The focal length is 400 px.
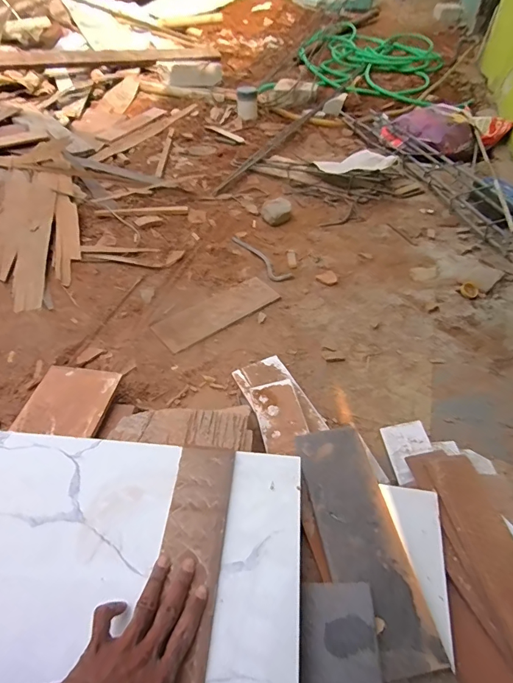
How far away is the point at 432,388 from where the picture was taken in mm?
771

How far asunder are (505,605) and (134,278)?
907mm

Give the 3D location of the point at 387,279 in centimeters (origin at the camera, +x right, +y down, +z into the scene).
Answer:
(33.3, -15.8, 101.4)

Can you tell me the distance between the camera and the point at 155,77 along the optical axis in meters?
2.048

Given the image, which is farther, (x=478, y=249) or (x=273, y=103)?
(x=273, y=103)

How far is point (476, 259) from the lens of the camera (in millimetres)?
1074

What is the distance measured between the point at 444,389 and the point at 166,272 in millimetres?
678

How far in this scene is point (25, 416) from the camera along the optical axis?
26.61 inches

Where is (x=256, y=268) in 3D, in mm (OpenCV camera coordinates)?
(-1, -189, 1029)

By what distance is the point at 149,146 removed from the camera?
161.1 centimetres

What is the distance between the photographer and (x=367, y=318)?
3.003ft

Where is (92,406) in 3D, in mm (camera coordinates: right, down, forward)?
(-277, 110, 678)

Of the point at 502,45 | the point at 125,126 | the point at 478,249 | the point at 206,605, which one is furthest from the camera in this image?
the point at 502,45

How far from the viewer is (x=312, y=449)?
23.78 inches

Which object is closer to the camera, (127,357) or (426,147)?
(127,357)

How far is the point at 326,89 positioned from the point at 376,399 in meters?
2.003

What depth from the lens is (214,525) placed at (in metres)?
0.480

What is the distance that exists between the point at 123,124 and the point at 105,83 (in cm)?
44.0

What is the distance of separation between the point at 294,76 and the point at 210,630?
2487mm

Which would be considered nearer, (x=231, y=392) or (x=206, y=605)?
(x=206, y=605)

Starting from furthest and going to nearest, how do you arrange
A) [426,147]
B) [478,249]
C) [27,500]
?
[426,147]
[478,249]
[27,500]

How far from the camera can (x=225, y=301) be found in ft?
3.058

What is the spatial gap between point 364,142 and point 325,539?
5.376ft
